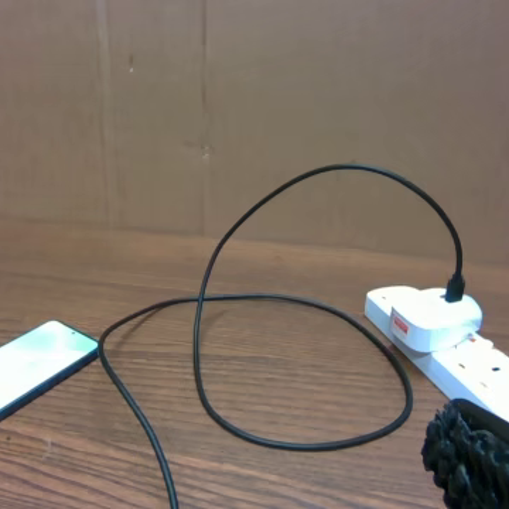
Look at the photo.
**Question:** I need the approach-axis distance from the fingertips to the white plug at (431,325). (Unit: centimetres)
**Answer:** 23.8

**Question:** Before grasping the white plug at (431,325), should you move the gripper right? Return a boolean.
**Answer:** true

**Question:** how far the phone from gripper fingers
(Unit: centimetres)
**Answer:** 33.4

